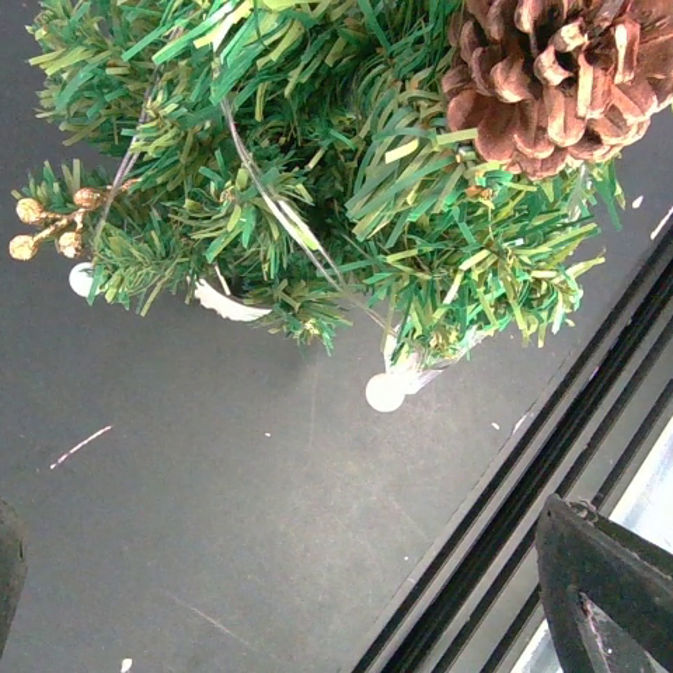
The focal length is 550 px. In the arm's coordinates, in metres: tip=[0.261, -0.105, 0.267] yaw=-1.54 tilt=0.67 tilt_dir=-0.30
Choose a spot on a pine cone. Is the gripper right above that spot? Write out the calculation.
Pine cone: pixel (561, 83)
Where the gripper would land: (183, 465)
Offset right in the image ≈ 0.044 m
Offset up in the image ≈ 0.078 m
Image right, in the arm's axes = (cos(yaw), sin(yaw)) = (cos(-1.54), sin(-1.54)) = (0.031, -1.000)
Image up, in the arm's axes = (-sin(yaw), cos(yaw)) = (1.000, 0.031)
Move = offset right * image right + offset up * image up = 0.044 * (0.031, -1.000) + 0.078 * (1.000, 0.031) = (0.079, -0.042) m
Goal = tip + move = (0.261, -0.105) + (0.079, -0.042) = (0.340, -0.147) m
Distance to move = sqrt(0.079^2 + (-0.042)^2) = 0.089 m
Lined up (within 0.02 m)? 0.089 >= 0.02, so no
